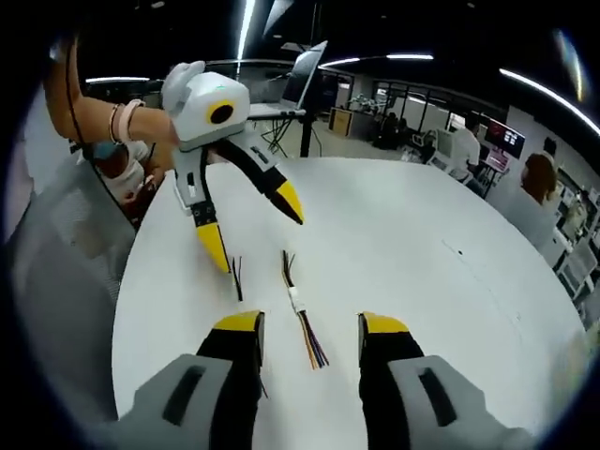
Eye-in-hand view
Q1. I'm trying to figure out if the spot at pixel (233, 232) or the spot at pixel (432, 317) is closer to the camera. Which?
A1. spot at pixel (432, 317)

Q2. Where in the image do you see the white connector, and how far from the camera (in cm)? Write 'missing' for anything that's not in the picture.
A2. (297, 300), 21.9 cm

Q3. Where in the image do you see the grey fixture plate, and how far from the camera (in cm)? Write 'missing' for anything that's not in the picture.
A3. missing

